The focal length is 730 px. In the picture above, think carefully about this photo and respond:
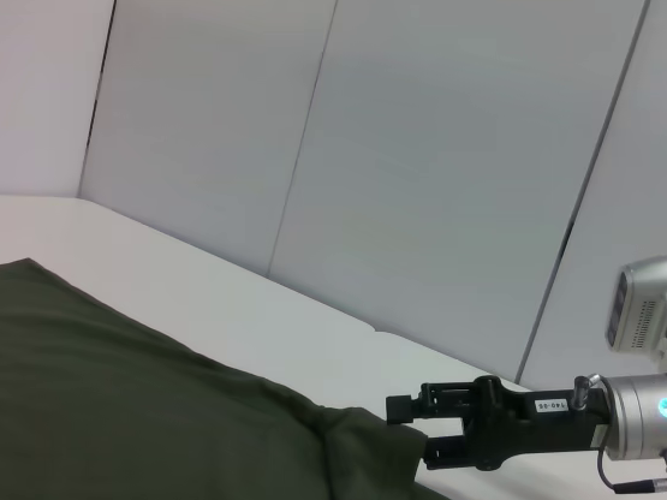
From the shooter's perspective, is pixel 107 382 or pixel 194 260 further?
pixel 194 260

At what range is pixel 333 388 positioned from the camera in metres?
0.697

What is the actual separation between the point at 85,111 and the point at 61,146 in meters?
0.065

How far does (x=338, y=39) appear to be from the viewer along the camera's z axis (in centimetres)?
95.6

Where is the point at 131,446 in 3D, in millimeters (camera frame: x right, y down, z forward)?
(-138, 134, 500)

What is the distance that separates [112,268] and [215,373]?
289 millimetres

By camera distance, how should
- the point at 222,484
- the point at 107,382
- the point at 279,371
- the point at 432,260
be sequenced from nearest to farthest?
the point at 222,484
the point at 107,382
the point at 279,371
the point at 432,260

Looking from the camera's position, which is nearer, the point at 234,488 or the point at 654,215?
the point at 234,488

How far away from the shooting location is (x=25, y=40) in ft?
3.308

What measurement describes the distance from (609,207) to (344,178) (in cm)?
33.1

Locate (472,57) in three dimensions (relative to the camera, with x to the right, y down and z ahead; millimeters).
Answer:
(165, -228, 876)

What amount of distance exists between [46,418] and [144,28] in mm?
736

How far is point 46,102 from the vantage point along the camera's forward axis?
1.070 metres

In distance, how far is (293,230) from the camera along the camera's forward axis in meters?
1.009

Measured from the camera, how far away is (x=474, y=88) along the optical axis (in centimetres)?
87.8

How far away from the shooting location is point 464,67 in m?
0.882

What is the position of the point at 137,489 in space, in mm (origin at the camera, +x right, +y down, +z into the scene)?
(-121, 149, 453)

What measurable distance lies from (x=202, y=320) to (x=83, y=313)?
0.416 feet

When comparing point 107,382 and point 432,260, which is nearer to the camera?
point 107,382

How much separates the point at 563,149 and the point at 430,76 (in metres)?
0.184

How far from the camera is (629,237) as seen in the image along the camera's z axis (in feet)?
2.653

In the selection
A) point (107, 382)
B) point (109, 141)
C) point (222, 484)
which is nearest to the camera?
point (222, 484)

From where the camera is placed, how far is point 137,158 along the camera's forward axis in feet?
3.680
